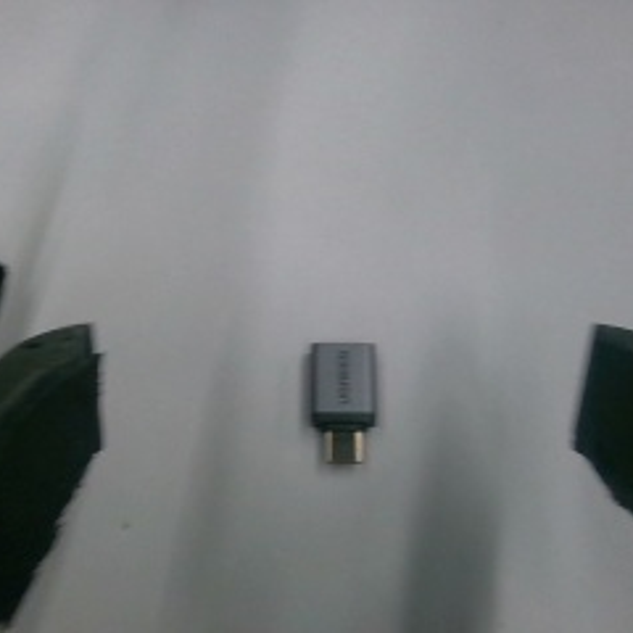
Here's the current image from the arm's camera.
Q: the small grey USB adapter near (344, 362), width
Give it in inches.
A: approx. 0.5 in
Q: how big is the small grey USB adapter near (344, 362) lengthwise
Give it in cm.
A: approx. 2.6 cm
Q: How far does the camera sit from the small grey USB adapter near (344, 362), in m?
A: approx. 0.128 m
